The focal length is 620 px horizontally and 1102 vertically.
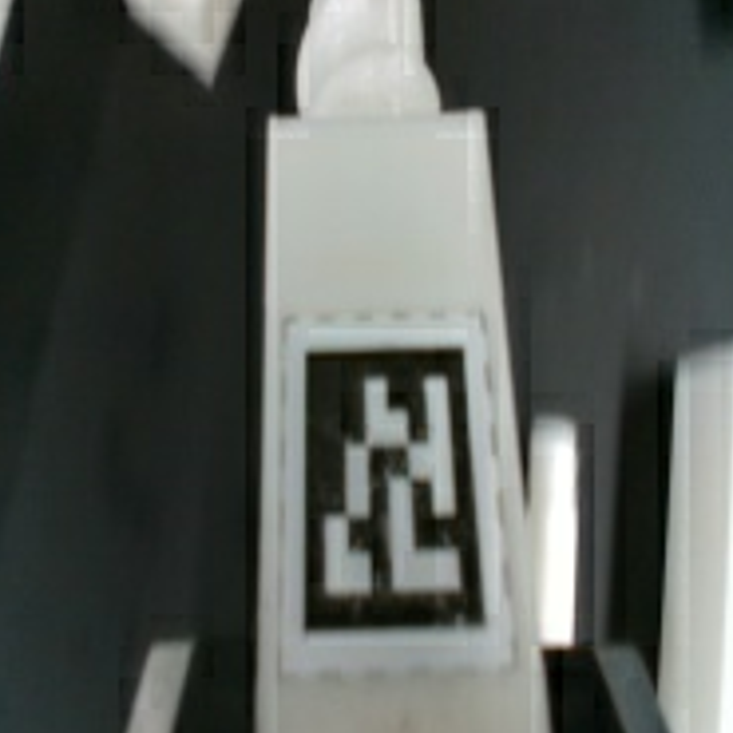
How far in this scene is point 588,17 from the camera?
0.221m

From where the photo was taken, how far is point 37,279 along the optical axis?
0.626ft

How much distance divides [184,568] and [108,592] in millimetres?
22

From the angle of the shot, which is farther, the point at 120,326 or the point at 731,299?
the point at 731,299

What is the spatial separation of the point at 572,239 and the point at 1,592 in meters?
0.190

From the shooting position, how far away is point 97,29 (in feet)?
0.654

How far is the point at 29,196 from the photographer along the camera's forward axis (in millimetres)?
192

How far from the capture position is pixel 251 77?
0.204m

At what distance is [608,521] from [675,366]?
0.038 meters

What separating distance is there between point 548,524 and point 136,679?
125 millimetres

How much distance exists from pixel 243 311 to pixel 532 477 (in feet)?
0.309

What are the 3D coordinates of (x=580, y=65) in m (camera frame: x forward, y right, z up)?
(0.219, 0.074, 0.059)

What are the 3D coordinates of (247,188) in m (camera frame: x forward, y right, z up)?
(0.201, -0.039, 0.033)

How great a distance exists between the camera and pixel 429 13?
0.214 m

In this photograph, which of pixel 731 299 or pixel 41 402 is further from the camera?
pixel 731 299

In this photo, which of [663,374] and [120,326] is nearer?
[120,326]

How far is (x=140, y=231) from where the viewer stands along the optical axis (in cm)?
19.6

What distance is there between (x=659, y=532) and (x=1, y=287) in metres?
0.213

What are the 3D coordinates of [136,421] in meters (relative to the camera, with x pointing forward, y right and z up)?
(0.191, -0.071, -0.010)

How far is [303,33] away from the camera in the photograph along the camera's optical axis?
0.208 meters

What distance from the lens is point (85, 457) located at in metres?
0.189
